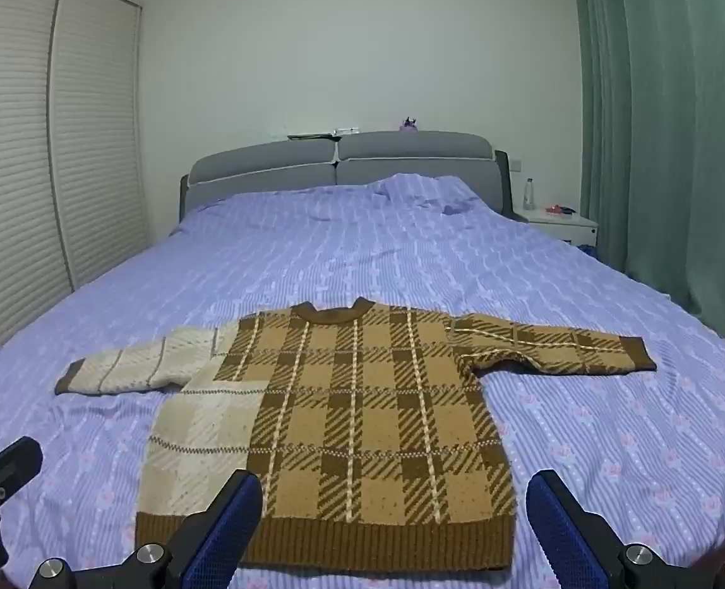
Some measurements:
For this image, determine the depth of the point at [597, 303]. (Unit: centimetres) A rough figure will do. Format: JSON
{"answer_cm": 64}
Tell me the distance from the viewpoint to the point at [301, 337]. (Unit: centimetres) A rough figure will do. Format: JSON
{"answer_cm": 59}
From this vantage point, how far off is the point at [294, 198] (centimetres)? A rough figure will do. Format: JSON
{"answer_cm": 181}
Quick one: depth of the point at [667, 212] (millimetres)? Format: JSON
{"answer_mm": 1349}
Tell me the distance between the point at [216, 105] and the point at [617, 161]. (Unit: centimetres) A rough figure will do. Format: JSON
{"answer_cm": 241}
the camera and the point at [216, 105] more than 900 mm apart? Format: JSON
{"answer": true}
